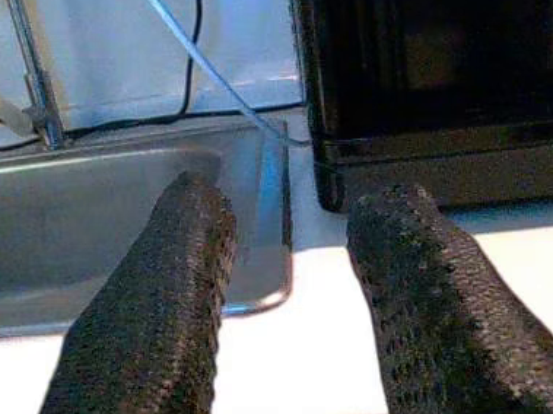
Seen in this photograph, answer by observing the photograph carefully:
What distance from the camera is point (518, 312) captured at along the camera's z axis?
0.069 meters

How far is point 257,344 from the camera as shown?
0.218 metres

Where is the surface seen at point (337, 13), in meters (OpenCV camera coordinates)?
(0.031, -0.099, 0.295)

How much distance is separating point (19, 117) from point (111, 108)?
116 mm

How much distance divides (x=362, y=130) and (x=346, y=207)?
1.69 inches

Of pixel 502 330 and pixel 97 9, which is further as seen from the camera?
pixel 97 9

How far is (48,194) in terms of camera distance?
61.5 cm

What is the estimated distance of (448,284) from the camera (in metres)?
0.072

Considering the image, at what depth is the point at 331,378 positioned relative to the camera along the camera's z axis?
0.196 meters

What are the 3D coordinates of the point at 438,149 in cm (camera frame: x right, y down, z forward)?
(8.0, -2.9, 29.4)

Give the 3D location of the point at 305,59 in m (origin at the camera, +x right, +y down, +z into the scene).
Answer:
(0.015, -0.078, 0.302)

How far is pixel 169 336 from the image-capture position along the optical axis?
6.5 centimetres

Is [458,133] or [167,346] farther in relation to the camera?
[458,133]

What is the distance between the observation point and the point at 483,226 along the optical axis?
29.2 centimetres

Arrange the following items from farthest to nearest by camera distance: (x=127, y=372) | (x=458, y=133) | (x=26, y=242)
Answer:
(x=26, y=242), (x=458, y=133), (x=127, y=372)

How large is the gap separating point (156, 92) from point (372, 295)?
627 mm

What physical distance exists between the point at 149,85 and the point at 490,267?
64.9 centimetres

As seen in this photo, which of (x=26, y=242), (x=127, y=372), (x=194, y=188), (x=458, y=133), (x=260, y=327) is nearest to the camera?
(x=127, y=372)

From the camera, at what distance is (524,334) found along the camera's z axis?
0.218 feet

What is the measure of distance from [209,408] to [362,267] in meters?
0.039

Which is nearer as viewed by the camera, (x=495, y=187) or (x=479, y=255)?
(x=479, y=255)

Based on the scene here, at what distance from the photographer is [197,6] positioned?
0.637 metres

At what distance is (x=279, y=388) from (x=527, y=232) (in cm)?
15.1
